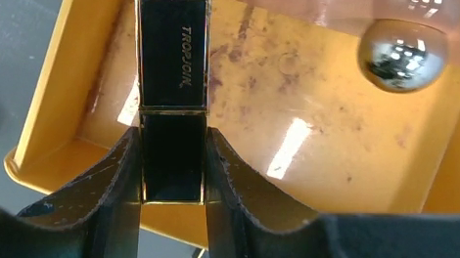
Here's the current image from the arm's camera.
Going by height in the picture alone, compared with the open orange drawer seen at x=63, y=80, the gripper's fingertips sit lower.
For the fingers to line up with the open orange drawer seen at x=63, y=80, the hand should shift 4.8 cm to the left.
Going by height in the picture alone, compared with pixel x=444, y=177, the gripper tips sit higher.
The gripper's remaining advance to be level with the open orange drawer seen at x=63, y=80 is 2.5 cm.
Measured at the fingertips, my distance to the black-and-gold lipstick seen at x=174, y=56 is 4.4 cm.
